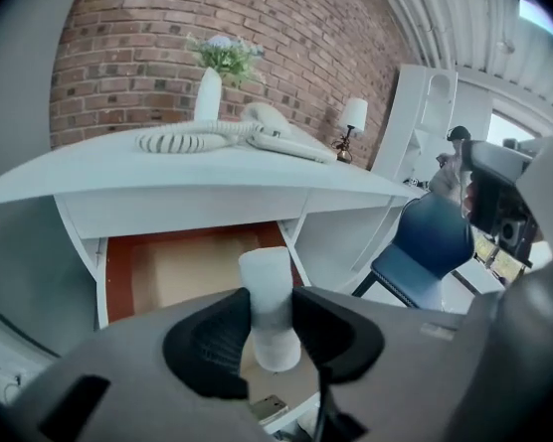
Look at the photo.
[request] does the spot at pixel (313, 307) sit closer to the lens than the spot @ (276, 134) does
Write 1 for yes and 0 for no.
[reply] 1
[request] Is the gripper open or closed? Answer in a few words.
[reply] Closed around a white object
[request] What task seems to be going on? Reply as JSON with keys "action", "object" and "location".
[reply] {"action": "placing in or taking out", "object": "white cylindrical item", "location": "open desk drawer"}
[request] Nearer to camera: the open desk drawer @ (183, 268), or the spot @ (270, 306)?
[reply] the spot @ (270, 306)
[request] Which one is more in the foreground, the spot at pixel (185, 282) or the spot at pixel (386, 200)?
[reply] the spot at pixel (185, 282)
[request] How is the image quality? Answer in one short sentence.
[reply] The scene is brightly lit but somewhat soft and blurry, with wide-angle distortion.
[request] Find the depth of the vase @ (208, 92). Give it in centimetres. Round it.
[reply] 33 cm
